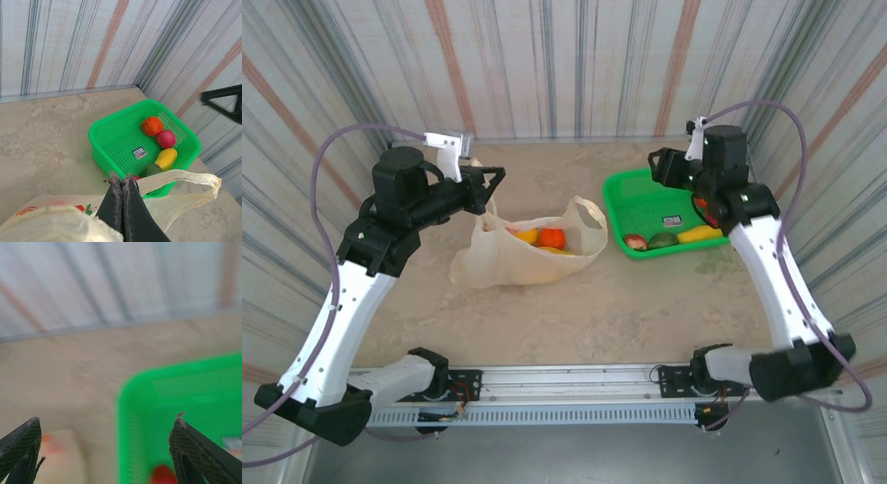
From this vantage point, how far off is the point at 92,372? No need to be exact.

approximately 54 centimetres

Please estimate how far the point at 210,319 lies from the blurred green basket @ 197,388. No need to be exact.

approximately 21 centimetres

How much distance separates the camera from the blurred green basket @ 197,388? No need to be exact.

approximately 39 centimetres

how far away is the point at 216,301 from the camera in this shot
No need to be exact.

approximately 53 centimetres

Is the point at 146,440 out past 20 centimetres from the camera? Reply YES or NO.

YES

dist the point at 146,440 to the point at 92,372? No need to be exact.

approximately 23 centimetres

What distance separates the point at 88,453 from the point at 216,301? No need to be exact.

approximately 49 centimetres

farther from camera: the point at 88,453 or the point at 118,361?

the point at 118,361

